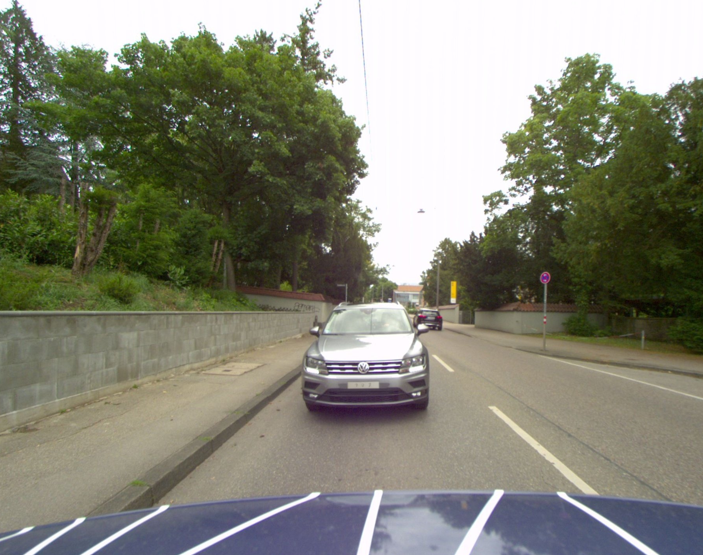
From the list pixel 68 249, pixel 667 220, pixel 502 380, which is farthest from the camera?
pixel 667 220

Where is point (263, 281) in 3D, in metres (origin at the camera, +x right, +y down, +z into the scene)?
(-5.72, 0.36, 24.55)

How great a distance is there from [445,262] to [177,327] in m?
57.9

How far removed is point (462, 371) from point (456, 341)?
9.09m

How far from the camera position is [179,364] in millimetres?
7161

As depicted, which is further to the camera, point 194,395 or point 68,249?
point 68,249

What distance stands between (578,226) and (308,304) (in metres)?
15.9

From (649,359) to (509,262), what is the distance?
43.3 ft

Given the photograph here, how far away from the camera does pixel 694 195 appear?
11.4 m

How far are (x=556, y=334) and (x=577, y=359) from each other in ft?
35.6

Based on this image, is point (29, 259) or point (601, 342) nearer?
point (29, 259)

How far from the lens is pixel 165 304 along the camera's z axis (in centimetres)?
982

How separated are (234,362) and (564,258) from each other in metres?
14.5

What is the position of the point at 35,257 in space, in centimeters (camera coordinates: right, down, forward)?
(-697, -38, 864)

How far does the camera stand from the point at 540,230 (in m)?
26.4

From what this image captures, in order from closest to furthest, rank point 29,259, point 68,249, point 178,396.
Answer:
point 178,396, point 29,259, point 68,249

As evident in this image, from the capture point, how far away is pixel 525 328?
21.2m

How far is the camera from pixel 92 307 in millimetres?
7669

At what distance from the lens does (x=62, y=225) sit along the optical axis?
31.0 ft

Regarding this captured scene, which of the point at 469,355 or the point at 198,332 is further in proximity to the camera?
the point at 469,355

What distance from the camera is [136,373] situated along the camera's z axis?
5.90 meters

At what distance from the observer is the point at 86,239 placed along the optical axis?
27.5ft

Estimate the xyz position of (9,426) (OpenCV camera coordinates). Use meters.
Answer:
(-3.58, 1.59, 3.94)
